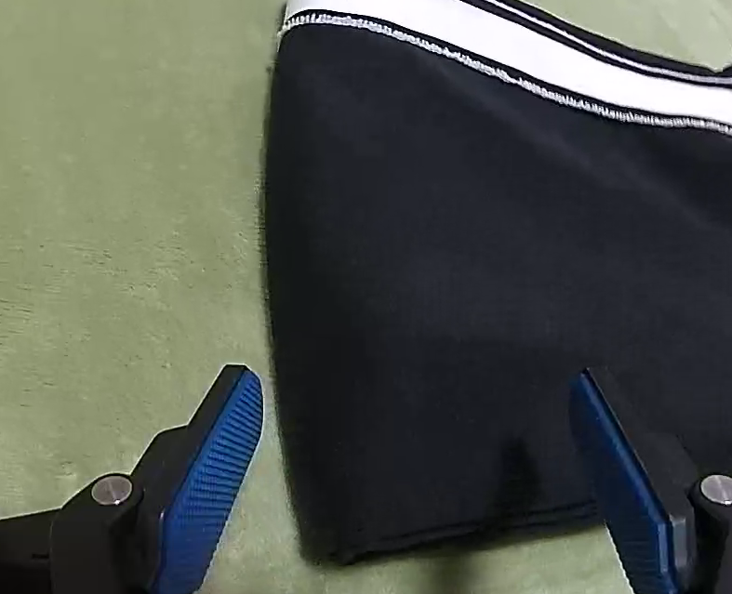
So how far away from us is the point at (x=33, y=270) in this picture (m)? No need to be exact.
=> 0.16
Checking: how far is the point at (x=407, y=14) from the point at (x=33, y=270) (m)? No need to be exact.
=> 0.17
Can you see whether the point at (x=407, y=14) or the point at (x=525, y=438) is farther from the camera?
=> point at (x=407, y=14)
what is distance between the point at (x=525, y=438) and the point at (x=41, y=455)
Use m. No need to be exact.
=> 0.14
Depth reading at the point at (x=516, y=190) (m)? No need to be exact.
=> 0.19
What's the z-distance of the point at (x=487, y=316) from the camera (m)? No need to be exact.
=> 0.17
